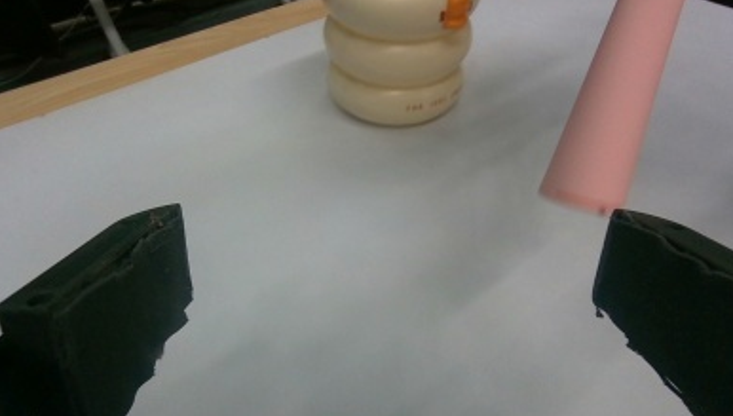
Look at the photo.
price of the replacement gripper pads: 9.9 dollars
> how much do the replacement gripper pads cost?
the replacement gripper pads cost 9.9 dollars.
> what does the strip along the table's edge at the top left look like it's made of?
light-coloured wood
> Looking at this photo, what's the depth of the spot at pixel (116, 206)? Answer in a sentence.
It's roughly 9.9 in from the lens.
> does the camera sit more than 6 in from the spot at pixel (709, 407)
(Y/N)
N
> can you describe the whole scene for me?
a gripper with two dark, worn-looking jaws is open above a white tabletop. near the top there's a cream object with stacked rounded rings and a bit of orange on it, and a pink tapered object is off to the right. a wooden edge runs along the top left, with a dark area and a pale cable beyond it.
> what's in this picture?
it shows an open gripper with dark jaws over a white table, with a cream ringed object and a pink tapered object nearby.
> Estimate, in the real 3D scene, the distance from the cream container at (397, 65) to the spot at pixel (57, 200). Answer in a sentence.
My estimate is 9.1 in.
> Distance from camera: which is greater, the cream container at (397, 65) or the spot at pixel (502, 375)? Answer in a sentence.
The cream container at (397, 65) is further away.
